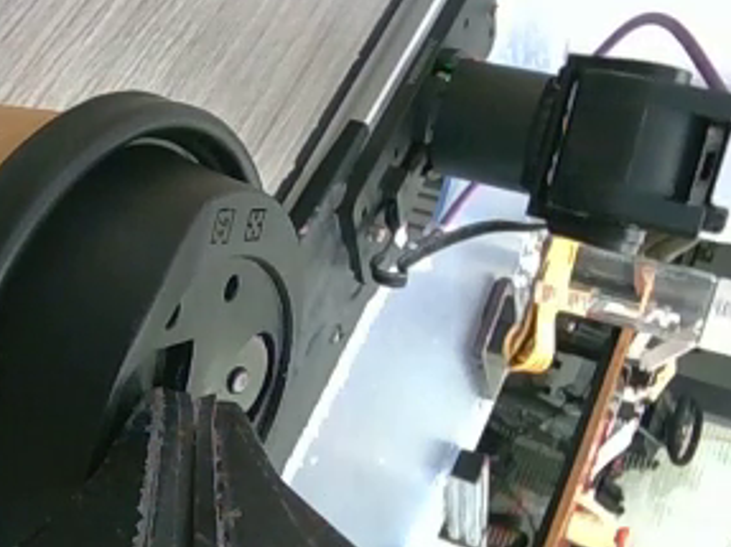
camera range to the spot at column 694, row 316:
934 mm
shallower of the spot at column 566, row 380 and the black lid located at column 80, row 334:
the black lid located at column 80, row 334
the spot at column 464, row 273 z distance from camera:
767 mm
the spot at column 174, row 441 distance from viewpoint:
116 mm
depth of the spot at column 699, row 515:
4023 mm
depth at the spot at column 429, row 393:
771 mm
